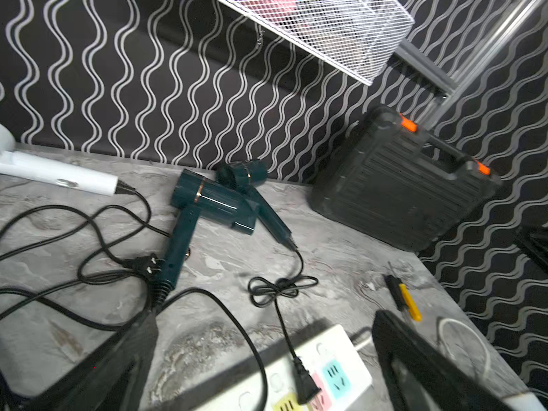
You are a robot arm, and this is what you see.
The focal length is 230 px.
From the lens, the yellow screwdriver at pixel (408,302) is about 0.518 m away.
The nearer to the camera, of the spot at pixel (484,255) and the spot at pixel (214,304), is the spot at pixel (214,304).
From the camera's viewpoint, the closer of the spot at pixel (513,16) and the spot at pixel (294,337) is the spot at pixel (294,337).
The distance from the camera to the spot at pixel (385,119) is 0.464 m.
The estimated depth of the spot at pixel (387,149) from the camera is 0.496 m.
The spot at pixel (513,16) lies at a distance from the yellow screwdriver at pixel (408,302) of about 0.708 m.
The distance of the spot at pixel (274,154) from the spot at pixel (387,149) is about 0.278 m.
